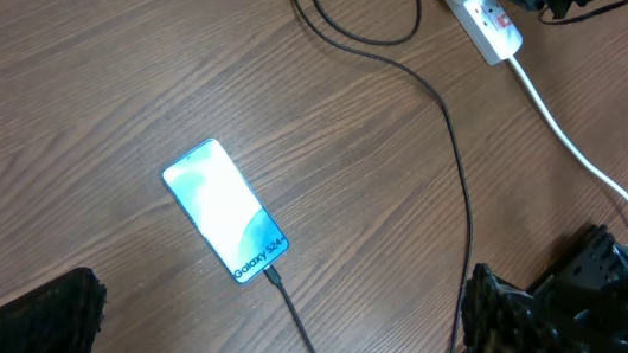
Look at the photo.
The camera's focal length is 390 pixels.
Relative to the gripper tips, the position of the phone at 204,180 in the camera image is higher.
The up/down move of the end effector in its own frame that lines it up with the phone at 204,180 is 0.151 metres down.
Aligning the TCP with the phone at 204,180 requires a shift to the left.
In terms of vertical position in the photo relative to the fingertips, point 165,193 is further up.
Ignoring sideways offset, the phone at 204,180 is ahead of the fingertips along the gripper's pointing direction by 0.313 metres.
